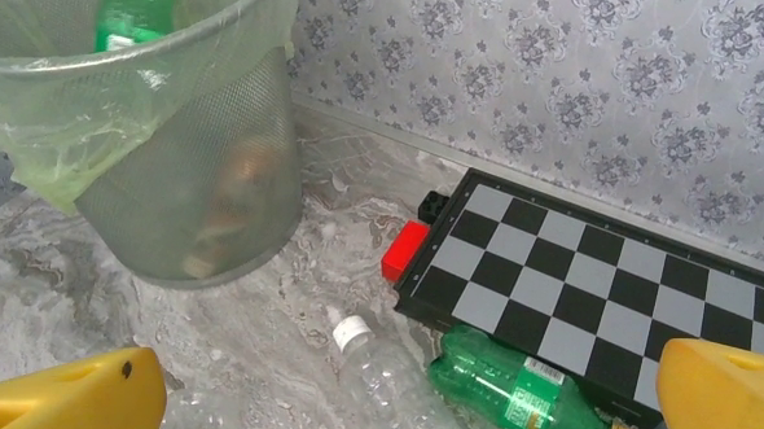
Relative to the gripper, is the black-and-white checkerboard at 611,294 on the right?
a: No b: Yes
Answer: b
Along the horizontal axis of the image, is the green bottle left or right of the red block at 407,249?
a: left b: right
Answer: b
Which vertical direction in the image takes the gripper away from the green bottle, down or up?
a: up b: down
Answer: a
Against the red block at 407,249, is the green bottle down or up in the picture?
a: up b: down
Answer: b
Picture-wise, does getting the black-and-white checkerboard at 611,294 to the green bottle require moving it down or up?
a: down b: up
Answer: a
